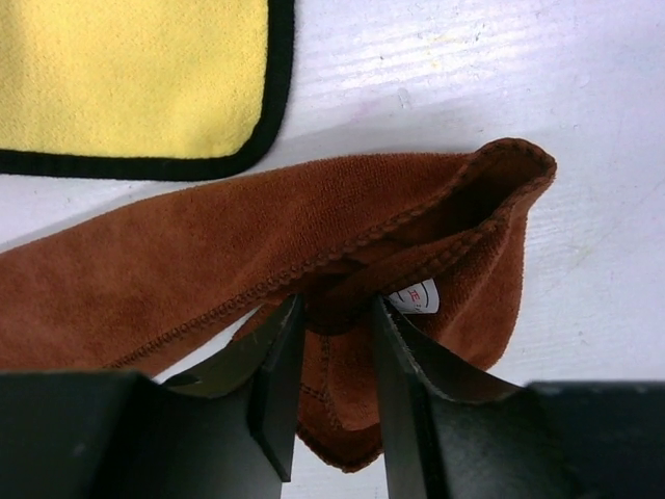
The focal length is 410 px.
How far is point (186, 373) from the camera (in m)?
0.08
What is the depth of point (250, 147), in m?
0.17
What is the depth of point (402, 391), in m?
0.09
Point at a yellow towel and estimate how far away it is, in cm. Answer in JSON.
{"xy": [121, 88], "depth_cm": 16.4}
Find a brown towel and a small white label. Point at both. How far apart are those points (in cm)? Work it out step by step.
Brown towel: at (137, 285), depth ≈ 17.0 cm
Small white label: at (419, 298), depth ≈ 14.0 cm
Gap across the image ≈ 11.2 cm
Depth gap = 17.0 - 14.0 = 3.0 cm
Total distance = sqrt(gap across the image^2 + depth gap^2) = sqrt(11.2^2 + 3.0^2) = 11.6 cm
